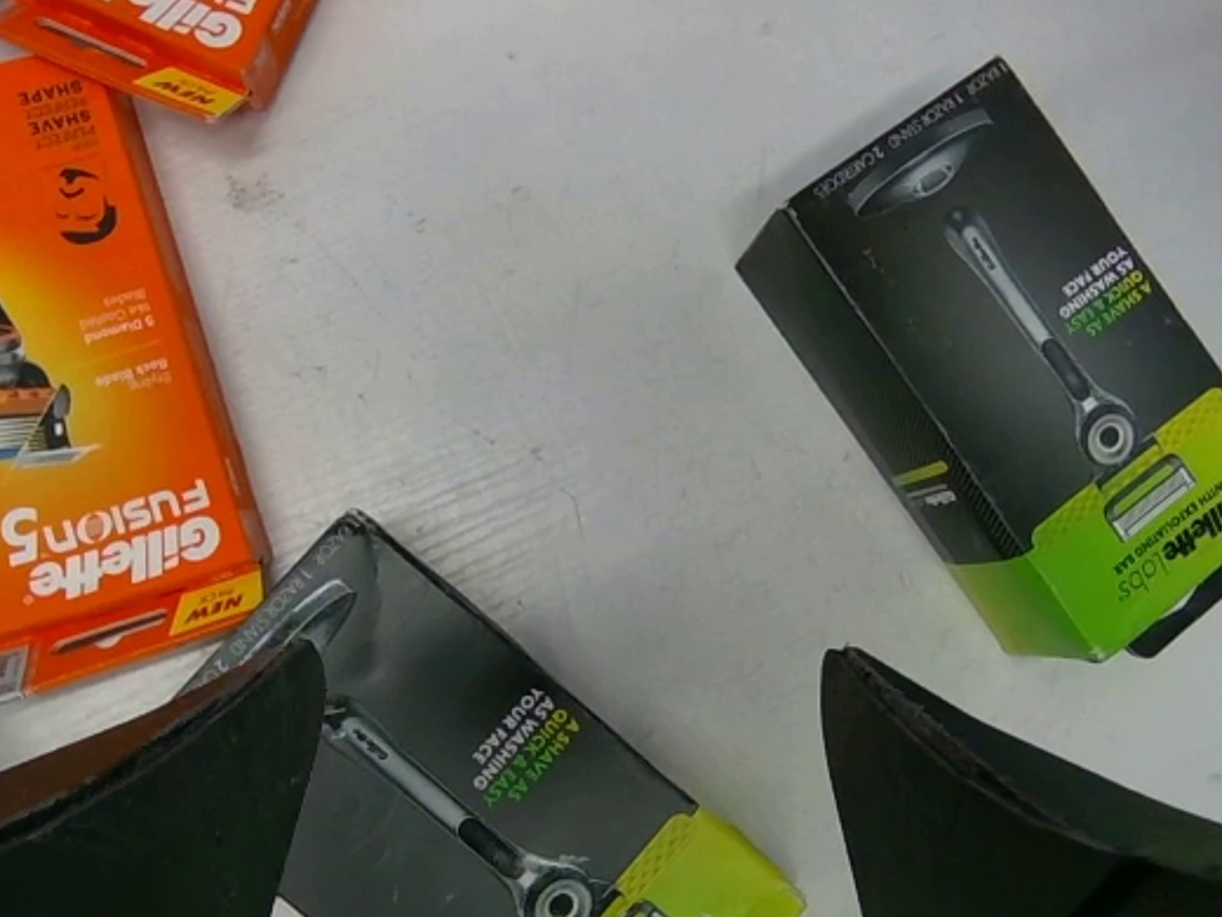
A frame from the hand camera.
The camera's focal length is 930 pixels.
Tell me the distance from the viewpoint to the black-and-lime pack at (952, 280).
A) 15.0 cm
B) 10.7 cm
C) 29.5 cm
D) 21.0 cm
C) 29.5 cm
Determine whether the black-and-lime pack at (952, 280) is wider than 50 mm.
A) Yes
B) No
A) Yes
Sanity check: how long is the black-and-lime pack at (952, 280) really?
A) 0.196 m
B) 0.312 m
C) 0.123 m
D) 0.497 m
A) 0.196 m
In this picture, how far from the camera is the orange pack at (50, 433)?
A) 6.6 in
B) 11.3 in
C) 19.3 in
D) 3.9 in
B) 11.3 in
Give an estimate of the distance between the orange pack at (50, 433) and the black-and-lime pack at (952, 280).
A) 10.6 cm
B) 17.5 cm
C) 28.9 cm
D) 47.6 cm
C) 28.9 cm
